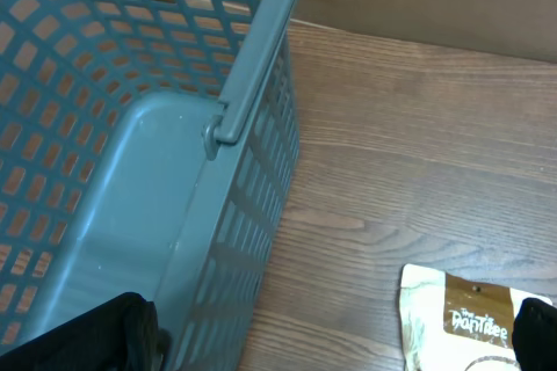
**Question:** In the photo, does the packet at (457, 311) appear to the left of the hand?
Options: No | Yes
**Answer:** No

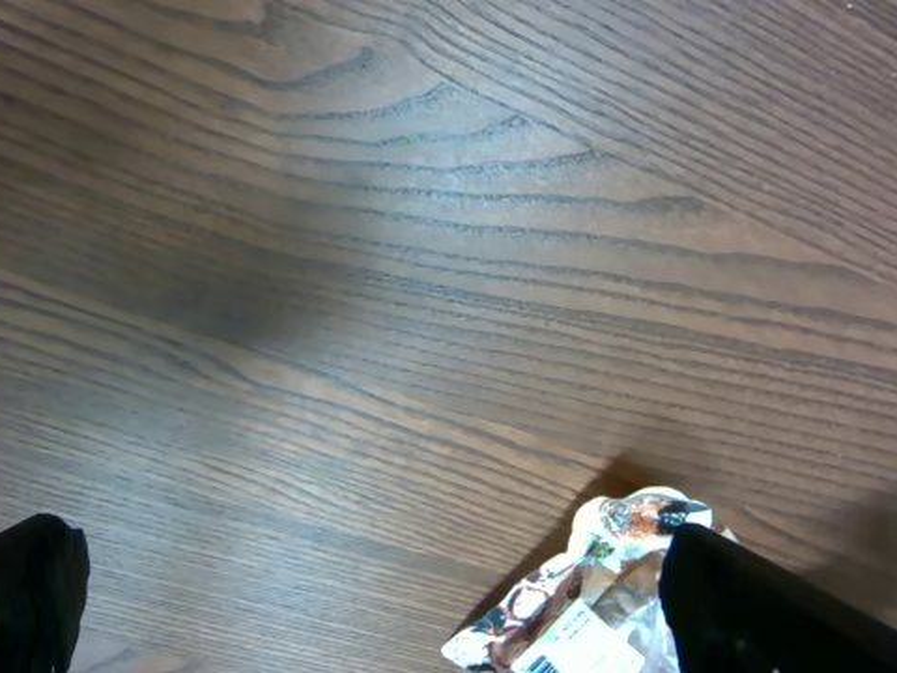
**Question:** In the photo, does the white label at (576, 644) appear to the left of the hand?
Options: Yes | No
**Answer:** No

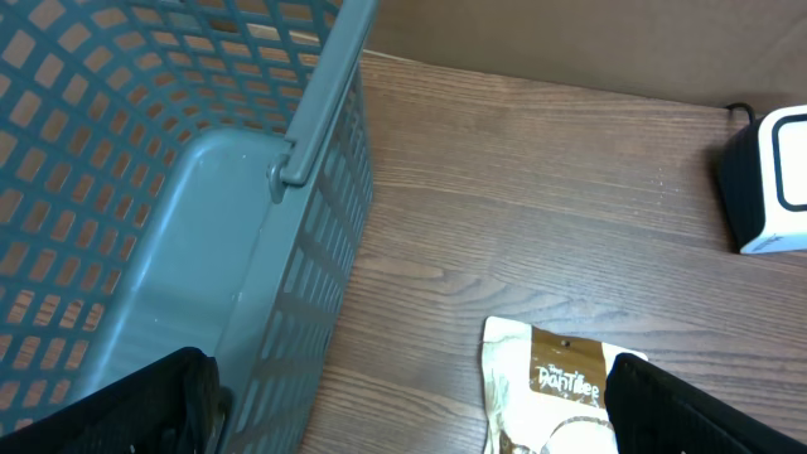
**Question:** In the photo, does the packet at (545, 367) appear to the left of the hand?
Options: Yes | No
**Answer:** No

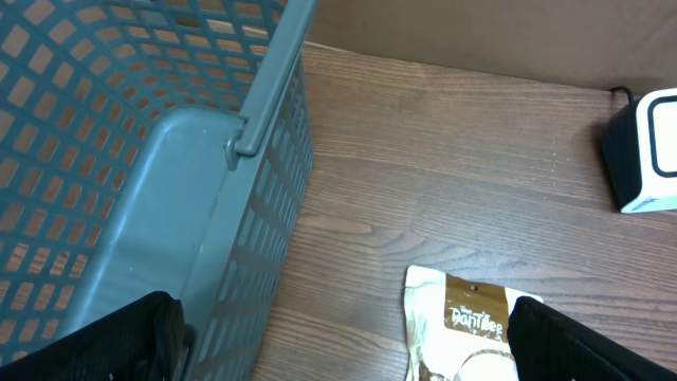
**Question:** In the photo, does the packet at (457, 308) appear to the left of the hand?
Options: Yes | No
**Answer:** No

